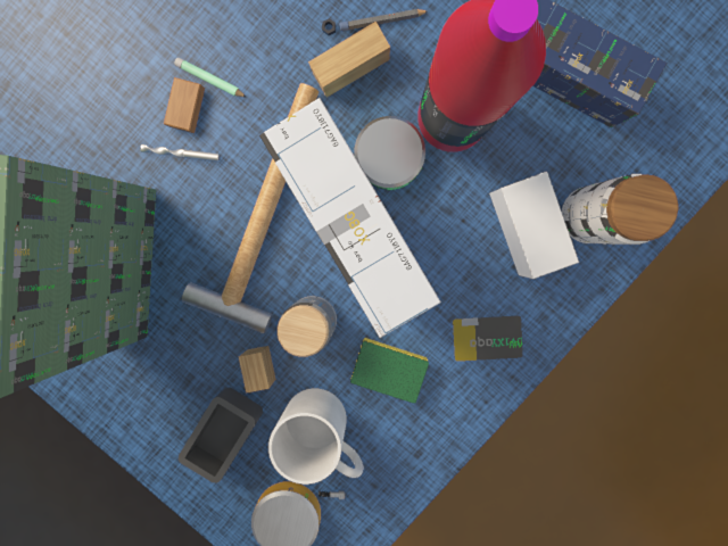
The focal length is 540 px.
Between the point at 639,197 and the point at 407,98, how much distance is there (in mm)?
296

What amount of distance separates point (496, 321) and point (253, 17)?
486 mm

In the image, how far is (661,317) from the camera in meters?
1.291

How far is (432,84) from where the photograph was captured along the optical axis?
1.635 feet

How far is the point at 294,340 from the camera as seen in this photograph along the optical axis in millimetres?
597

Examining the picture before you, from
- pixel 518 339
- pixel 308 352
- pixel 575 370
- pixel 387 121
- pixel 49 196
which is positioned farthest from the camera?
pixel 575 370

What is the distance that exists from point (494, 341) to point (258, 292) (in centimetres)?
30.6

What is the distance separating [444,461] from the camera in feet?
2.298

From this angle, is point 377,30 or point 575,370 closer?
point 377,30

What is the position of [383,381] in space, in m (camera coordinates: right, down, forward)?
(0.025, 0.134, 0.669)

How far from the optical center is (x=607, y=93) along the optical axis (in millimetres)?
596

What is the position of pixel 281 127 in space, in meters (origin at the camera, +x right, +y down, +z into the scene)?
(-0.062, -0.109, 0.406)

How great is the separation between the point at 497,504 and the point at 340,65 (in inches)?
44.31

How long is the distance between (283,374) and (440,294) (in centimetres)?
22.7

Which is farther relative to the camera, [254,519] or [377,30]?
[254,519]

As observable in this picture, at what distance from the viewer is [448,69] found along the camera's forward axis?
0.436m

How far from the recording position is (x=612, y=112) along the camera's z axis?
2.049 feet

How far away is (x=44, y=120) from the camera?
689mm

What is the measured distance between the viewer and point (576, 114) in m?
0.670

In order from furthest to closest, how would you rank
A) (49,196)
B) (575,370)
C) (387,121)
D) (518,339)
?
(575,370), (518,339), (387,121), (49,196)

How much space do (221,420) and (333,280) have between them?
0.233 m

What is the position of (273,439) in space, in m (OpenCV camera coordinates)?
(-0.102, 0.188, 0.612)

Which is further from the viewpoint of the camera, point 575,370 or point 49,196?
point 575,370
